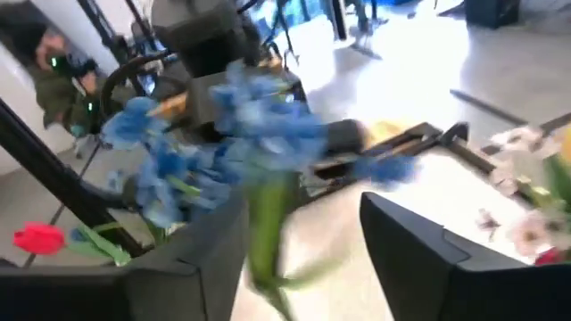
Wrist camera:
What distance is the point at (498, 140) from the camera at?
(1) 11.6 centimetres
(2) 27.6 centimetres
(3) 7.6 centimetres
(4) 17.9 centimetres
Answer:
(2)
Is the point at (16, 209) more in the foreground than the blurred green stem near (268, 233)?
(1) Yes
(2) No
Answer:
(2)
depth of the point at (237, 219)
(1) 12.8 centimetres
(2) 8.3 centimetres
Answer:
(2)
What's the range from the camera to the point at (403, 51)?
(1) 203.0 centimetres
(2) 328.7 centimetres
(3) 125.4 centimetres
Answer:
(2)
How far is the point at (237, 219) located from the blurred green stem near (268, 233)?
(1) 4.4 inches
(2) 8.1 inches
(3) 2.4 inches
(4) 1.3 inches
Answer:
(1)
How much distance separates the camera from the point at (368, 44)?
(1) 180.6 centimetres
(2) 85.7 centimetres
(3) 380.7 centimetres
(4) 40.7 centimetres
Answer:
(3)
